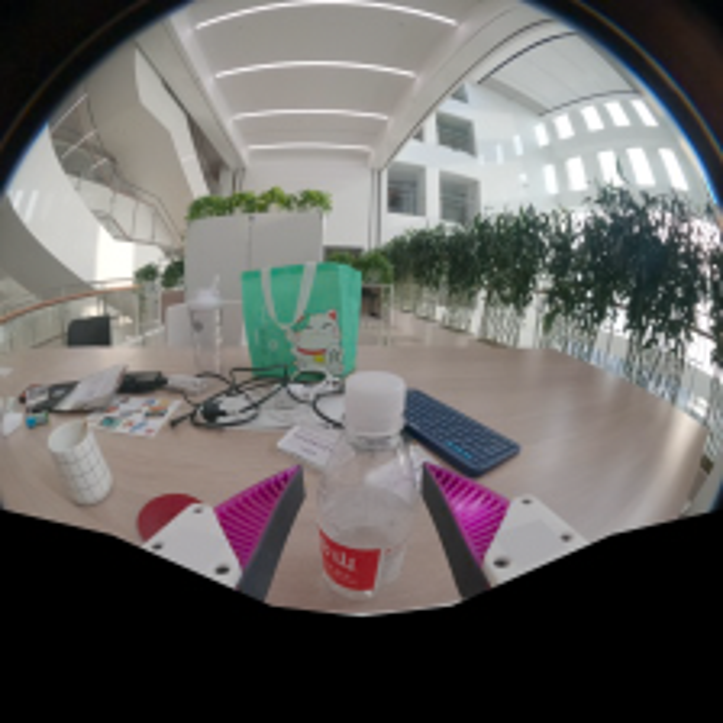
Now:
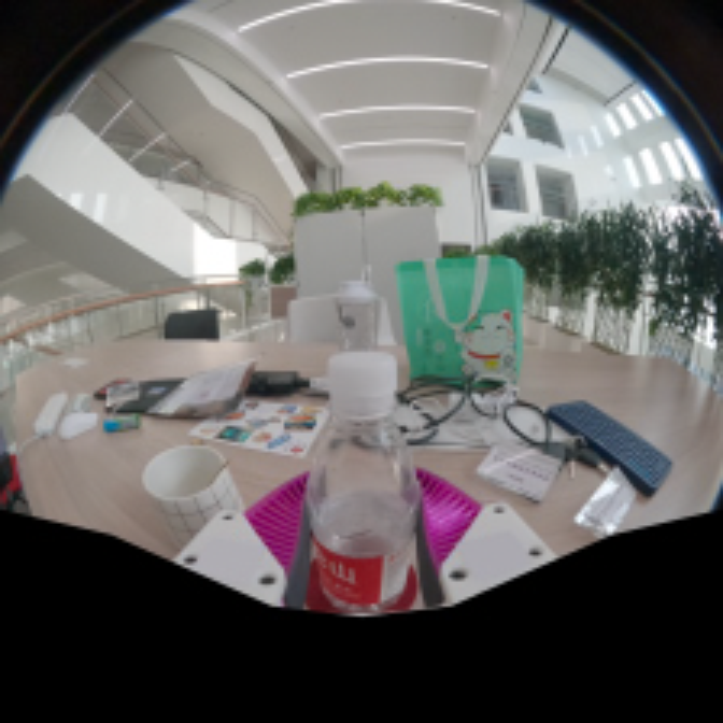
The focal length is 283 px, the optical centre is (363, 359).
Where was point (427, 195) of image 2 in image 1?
[317, 200]
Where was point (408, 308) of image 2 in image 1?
[247, 311]
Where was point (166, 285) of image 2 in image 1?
[71, 290]
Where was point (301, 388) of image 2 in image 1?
[162, 385]
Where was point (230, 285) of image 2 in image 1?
[127, 290]
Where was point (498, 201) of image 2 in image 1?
[397, 205]
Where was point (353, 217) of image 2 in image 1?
[242, 221]
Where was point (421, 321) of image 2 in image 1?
[257, 322]
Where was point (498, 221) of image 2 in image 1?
[392, 224]
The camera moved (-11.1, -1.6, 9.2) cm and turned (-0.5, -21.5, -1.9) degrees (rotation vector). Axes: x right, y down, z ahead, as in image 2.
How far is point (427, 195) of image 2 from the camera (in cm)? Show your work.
In image 1: (317, 200)
Lens distortion: too large to triangulate
Estimated depth ≈ 250.7 cm
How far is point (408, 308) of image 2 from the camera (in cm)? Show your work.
In image 1: (247, 311)
Lens distortion: too large to triangulate
Estimated depth ≈ 55.3 cm
